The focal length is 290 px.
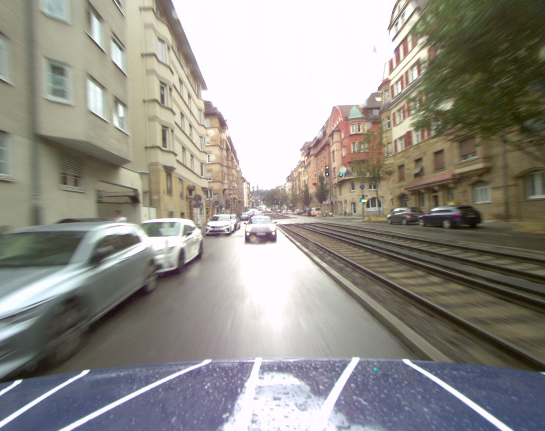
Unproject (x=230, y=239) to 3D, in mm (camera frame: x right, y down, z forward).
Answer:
(-2643, 1466, 17684)

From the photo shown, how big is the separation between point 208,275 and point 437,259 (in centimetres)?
695

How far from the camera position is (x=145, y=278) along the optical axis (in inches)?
214

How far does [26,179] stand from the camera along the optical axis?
7996 mm

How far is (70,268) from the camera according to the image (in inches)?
132

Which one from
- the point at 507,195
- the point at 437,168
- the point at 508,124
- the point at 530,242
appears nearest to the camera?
the point at 530,242

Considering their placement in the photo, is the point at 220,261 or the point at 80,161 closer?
the point at 220,261

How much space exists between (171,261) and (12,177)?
17.0ft

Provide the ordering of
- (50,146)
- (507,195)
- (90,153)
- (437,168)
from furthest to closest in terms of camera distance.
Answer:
(437,168) > (507,195) > (90,153) > (50,146)

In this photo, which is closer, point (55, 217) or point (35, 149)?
point (35, 149)

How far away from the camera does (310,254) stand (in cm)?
1139

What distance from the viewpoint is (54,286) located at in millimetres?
3094

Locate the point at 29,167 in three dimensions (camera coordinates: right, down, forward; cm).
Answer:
(-719, -143, 813)

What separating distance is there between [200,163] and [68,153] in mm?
23897

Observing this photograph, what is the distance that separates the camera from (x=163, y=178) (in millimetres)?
19653

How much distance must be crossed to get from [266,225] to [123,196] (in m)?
10.00

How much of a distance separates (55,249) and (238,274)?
4.34 m

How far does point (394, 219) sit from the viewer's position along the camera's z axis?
25.6 metres

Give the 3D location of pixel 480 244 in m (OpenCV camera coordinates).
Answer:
(8.43, 1.20, 12.18)

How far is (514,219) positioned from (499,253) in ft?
41.6

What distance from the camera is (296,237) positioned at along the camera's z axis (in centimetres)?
1885

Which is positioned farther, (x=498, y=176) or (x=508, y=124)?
(x=498, y=176)

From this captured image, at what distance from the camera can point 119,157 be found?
38.2 ft
